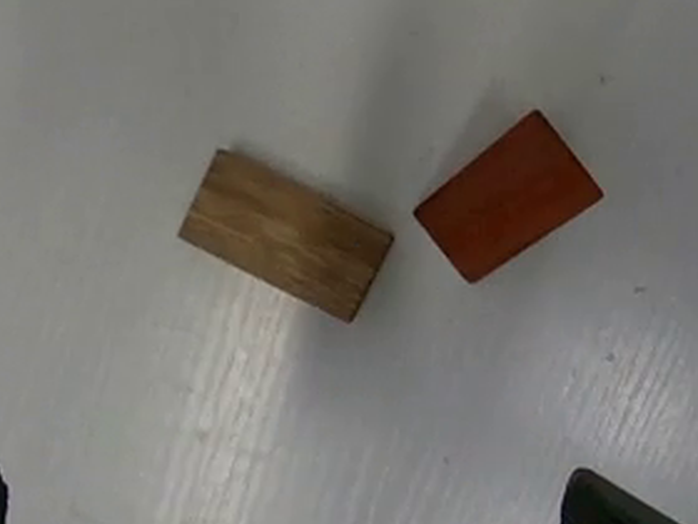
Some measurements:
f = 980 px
- Determine if the reddish-brown block located at (512,195) sits right or left of the tan block located at (290,238) in the picture.
= right
- Is the measured width of the reddish-brown block located at (512,195) below 1.9 centimetres?
= No
